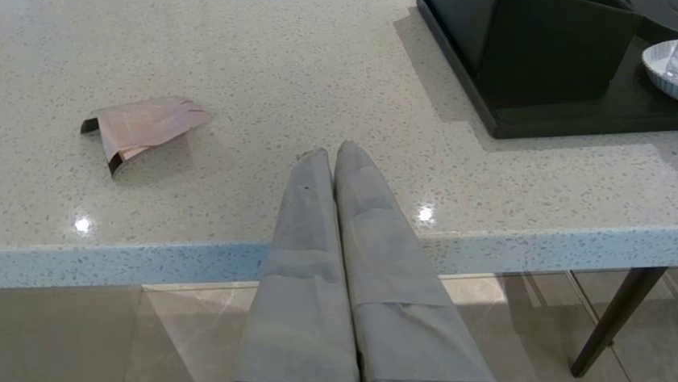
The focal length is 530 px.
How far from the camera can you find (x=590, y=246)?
12.99 inches

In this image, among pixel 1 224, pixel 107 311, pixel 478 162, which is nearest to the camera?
pixel 1 224

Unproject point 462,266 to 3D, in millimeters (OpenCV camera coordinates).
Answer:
(76, 47, 335)

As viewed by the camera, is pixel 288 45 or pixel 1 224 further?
pixel 288 45

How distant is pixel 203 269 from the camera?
317mm

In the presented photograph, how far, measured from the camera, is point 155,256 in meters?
0.305

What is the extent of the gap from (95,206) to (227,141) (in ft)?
0.339

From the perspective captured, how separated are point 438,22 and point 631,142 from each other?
0.204m

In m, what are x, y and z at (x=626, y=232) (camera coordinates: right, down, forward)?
(0.169, 0.025, 0.327)

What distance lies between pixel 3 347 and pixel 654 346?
1317 millimetres

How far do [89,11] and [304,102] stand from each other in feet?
0.895

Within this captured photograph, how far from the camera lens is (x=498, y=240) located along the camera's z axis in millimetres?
327

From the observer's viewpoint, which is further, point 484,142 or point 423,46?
point 423,46

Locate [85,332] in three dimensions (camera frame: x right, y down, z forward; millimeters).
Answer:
(-458, 255, 895)

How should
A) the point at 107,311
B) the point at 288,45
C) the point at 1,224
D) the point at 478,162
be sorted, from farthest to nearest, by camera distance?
the point at 107,311 > the point at 288,45 > the point at 478,162 > the point at 1,224

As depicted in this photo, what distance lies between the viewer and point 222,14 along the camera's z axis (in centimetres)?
51.5

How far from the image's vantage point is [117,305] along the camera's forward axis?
3.573 ft

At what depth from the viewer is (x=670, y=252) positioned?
0.336m

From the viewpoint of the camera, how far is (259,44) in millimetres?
477

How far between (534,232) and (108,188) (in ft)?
0.893

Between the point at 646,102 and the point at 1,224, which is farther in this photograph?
the point at 646,102

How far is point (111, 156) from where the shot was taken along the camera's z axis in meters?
0.329

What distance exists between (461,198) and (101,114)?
25.8cm
